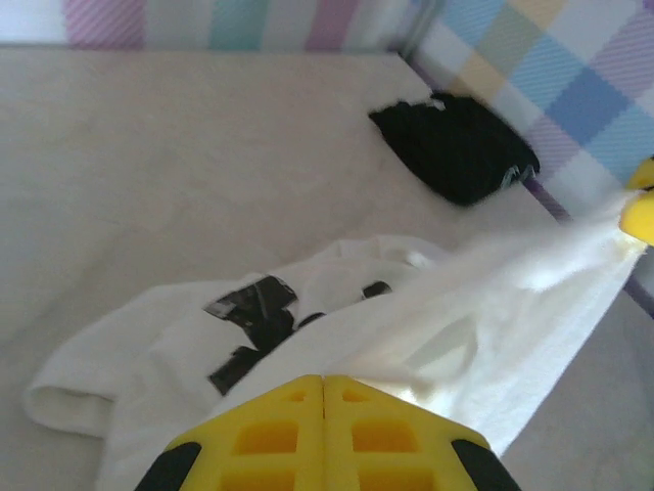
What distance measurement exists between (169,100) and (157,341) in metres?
0.319

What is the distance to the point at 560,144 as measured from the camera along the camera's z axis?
0.658m

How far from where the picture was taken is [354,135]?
0.557m

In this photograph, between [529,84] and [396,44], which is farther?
[396,44]

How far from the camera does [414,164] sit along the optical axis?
0.550 metres

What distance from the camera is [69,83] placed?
425 millimetres

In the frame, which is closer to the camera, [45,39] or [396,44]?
[45,39]

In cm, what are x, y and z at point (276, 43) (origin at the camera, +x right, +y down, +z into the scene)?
(-7.0, -31.9, 62.6)

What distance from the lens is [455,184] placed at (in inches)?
20.80

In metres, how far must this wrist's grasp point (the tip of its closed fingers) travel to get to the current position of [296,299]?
0.215

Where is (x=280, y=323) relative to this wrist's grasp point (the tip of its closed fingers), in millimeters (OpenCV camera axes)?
(-30, 20, 195)

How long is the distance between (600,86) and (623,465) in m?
0.514

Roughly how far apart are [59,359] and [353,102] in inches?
19.94

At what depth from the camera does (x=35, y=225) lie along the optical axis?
1.053 feet

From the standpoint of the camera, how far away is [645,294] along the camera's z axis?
0.622 meters

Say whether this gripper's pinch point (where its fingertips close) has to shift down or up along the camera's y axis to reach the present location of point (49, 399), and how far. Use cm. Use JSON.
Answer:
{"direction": "down", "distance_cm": 5.9}

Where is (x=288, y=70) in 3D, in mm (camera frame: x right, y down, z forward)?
(-48, -263, 596)

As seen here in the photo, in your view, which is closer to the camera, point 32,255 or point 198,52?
point 32,255

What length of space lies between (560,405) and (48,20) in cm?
67.8

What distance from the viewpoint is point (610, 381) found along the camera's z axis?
0.453 metres

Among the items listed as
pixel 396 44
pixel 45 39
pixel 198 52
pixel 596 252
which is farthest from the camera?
pixel 396 44

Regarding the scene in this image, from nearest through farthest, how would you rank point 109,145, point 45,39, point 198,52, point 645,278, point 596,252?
point 596,252 → point 109,145 → point 45,39 → point 198,52 → point 645,278

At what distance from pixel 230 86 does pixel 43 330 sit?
37.1 centimetres

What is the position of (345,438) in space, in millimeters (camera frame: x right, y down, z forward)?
(4, 31, 65)

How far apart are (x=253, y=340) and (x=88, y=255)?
161 mm

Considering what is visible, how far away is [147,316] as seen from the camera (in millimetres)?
295

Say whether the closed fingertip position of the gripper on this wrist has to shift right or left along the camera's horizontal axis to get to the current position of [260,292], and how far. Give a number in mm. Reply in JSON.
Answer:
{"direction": "left", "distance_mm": 46}
